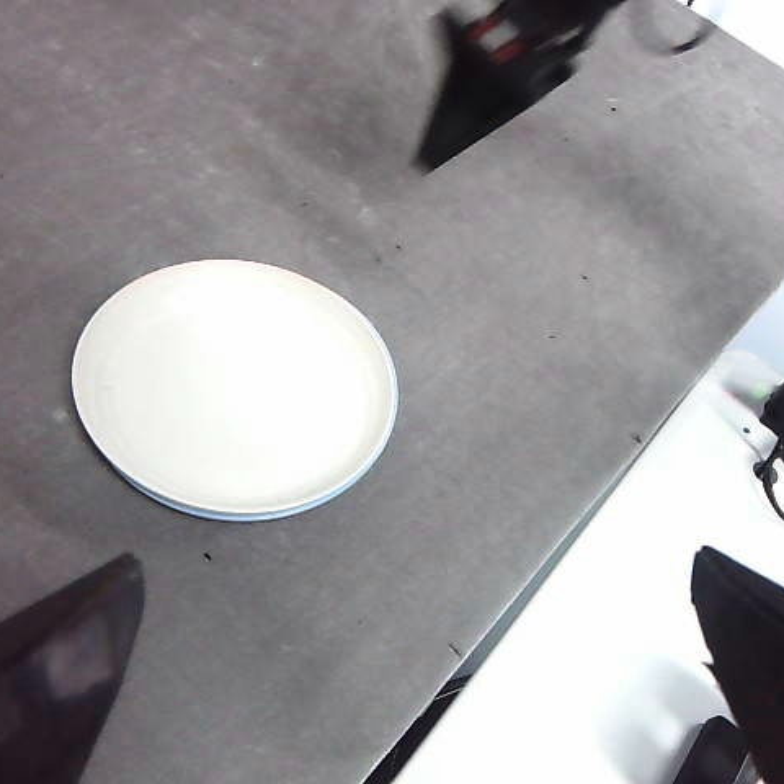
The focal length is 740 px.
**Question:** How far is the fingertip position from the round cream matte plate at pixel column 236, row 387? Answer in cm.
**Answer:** Roughly 41.2 cm.

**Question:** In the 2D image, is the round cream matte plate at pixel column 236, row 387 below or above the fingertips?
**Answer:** Above.

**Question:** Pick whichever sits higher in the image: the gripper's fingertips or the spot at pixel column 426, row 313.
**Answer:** The spot at pixel column 426, row 313.

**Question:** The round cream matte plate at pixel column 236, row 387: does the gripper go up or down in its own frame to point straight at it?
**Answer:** Down.

